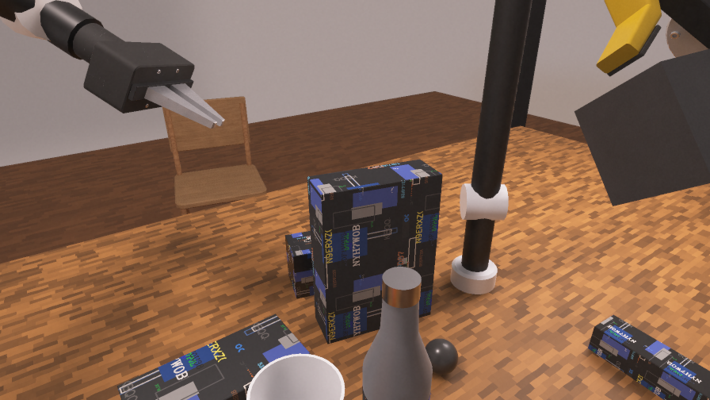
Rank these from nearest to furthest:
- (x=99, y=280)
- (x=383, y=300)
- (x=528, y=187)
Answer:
(x=383, y=300) < (x=99, y=280) < (x=528, y=187)

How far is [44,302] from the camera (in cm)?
67.2

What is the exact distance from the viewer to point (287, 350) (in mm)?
492

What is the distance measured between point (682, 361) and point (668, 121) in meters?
0.454

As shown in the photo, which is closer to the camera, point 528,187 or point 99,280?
point 99,280

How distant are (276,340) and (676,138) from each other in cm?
43.3

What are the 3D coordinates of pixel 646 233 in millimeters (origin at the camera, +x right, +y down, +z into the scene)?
(564, 65, 847)

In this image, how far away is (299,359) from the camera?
1.486 feet

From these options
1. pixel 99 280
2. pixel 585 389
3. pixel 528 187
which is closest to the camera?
pixel 585 389

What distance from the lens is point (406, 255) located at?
57.7 centimetres

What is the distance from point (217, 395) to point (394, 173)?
12.39 inches

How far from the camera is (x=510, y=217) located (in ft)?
2.992

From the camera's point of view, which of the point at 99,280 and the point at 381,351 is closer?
the point at 381,351

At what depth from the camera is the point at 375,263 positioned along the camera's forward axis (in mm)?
562

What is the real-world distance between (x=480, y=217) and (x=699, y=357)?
32.4 cm

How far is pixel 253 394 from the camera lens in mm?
419

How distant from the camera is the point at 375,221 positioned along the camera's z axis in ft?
1.756

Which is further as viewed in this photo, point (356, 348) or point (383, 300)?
point (356, 348)

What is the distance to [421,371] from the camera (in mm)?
355

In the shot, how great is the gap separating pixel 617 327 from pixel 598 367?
5.6 cm

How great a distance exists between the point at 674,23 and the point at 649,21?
0.055m

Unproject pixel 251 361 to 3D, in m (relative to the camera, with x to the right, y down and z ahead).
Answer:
(-0.113, 0.176, 0.478)

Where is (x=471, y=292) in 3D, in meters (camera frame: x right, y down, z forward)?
(0.181, 0.143, 0.677)
